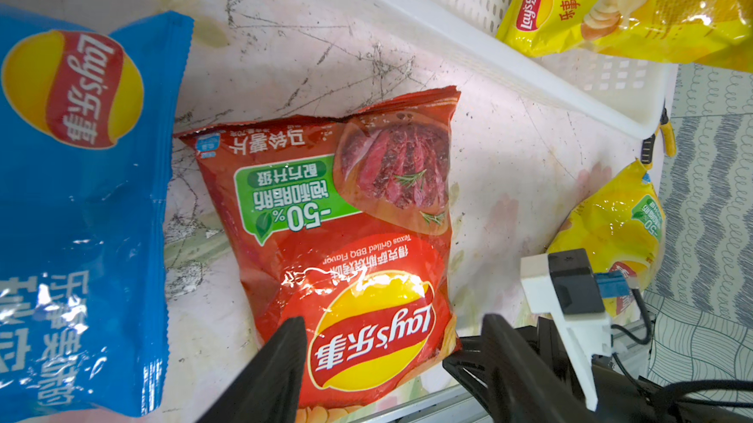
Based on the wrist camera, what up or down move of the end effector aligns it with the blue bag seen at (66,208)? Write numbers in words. One inch up.
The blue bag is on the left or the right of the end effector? Left.
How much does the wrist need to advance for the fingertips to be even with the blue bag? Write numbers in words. One inch.
